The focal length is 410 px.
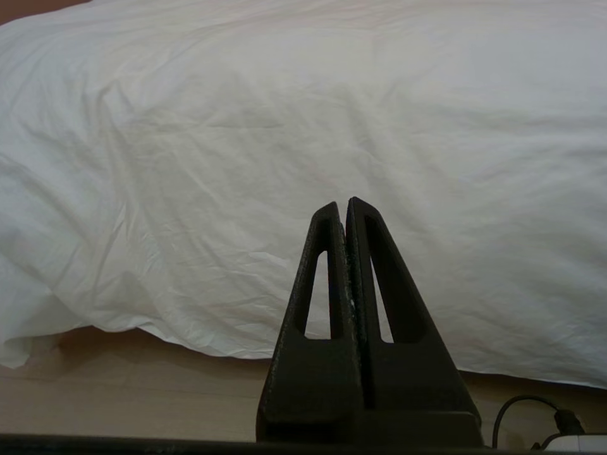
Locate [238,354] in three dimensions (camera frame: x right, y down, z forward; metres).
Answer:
(-0.104, 0.204, 0.657)

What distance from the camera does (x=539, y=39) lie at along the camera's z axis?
0.477 m

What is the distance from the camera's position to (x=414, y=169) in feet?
1.560

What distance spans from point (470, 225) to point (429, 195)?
5.9 cm

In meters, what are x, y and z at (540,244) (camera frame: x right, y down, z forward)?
(0.272, 0.019, 0.466)

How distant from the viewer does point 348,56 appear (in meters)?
0.504

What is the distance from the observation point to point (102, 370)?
0.870 meters

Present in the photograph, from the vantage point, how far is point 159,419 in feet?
2.548

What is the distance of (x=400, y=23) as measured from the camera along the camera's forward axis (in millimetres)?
542

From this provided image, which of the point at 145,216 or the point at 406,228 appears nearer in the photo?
the point at 406,228

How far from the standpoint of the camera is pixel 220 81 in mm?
515

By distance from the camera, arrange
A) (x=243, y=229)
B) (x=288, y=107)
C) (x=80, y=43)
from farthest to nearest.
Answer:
(x=80, y=43) → (x=243, y=229) → (x=288, y=107)

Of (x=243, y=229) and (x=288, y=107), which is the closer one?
(x=288, y=107)

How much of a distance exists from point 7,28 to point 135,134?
1.280 feet

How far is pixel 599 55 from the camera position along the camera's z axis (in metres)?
0.452

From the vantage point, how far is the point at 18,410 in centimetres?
82.0

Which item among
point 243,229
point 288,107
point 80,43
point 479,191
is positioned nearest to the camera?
point 479,191

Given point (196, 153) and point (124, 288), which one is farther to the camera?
point (124, 288)

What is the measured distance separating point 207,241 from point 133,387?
1.545 ft

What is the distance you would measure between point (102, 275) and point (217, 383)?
0.358 m

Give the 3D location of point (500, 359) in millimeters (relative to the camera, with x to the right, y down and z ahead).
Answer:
(269, 179, 551)

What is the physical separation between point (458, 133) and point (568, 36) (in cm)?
17.7

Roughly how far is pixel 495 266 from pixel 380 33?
0.324m
